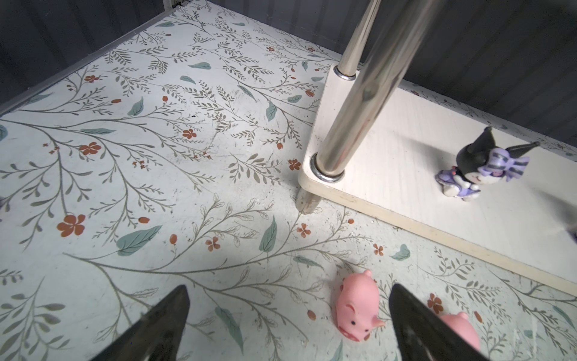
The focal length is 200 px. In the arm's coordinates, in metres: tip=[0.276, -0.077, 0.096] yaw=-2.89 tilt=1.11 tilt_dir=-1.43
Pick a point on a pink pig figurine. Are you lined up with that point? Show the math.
Pink pig figurine: pixel (357, 303)
Going straight down, the gripper lands at: (262, 315)
Gap right in the image ≈ 0.072 m
Gap up in the image ≈ 0.006 m
Image right, in the arm's axes = (cos(yaw), sin(yaw)) = (cos(-2.89), sin(-2.89)) = (-0.969, -0.249)
Image up, in the arm's axes = (-sin(yaw), cos(yaw)) = (0.249, -0.969)
Move = gap right × image right + gap up × image up = 0.072 × (-0.969, -0.249) + 0.006 × (0.249, -0.969) = (-0.068, -0.024) m
Target = tip + move = (0.276, -0.077) + (-0.068, -0.024) = (0.208, -0.101) m
Distance to move = √((-0.068)² + (-0.024)²) = 0.072 m
Lined up (within 0.02 m)? 0.072 ≥ 0.02, so no
